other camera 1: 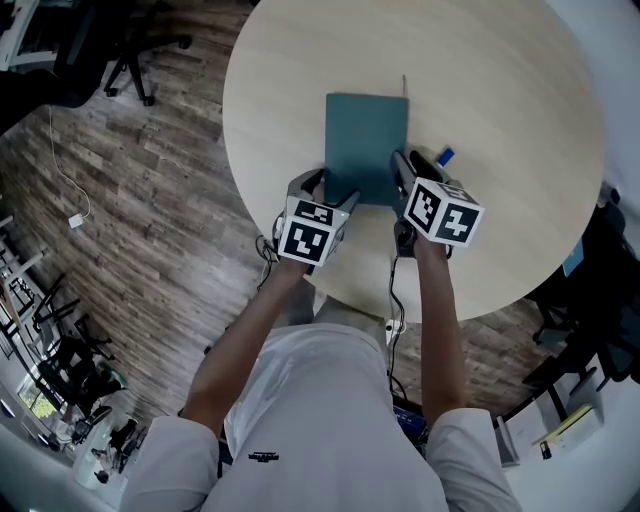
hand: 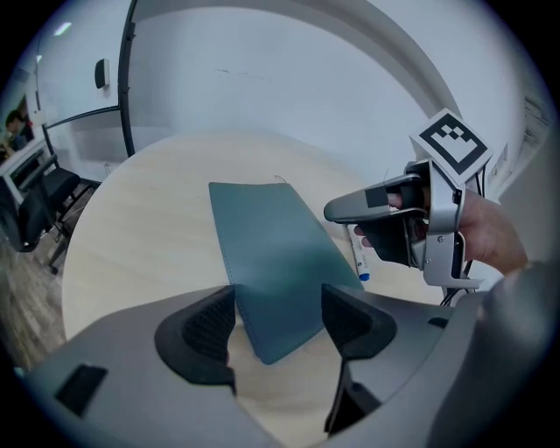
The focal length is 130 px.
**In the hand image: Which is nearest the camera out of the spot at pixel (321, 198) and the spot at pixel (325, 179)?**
the spot at pixel (321, 198)

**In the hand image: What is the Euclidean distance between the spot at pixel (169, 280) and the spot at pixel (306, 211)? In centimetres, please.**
~23.5 centimetres

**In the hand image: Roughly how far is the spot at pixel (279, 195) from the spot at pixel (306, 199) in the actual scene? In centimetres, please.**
~6.6 centimetres

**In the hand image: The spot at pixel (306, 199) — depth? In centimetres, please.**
~28.2 centimetres

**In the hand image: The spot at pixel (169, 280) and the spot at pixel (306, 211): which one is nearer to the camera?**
the spot at pixel (169, 280)

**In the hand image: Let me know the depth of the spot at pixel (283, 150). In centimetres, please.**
~44.4 centimetres

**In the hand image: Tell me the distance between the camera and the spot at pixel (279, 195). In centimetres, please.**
~25.2 centimetres

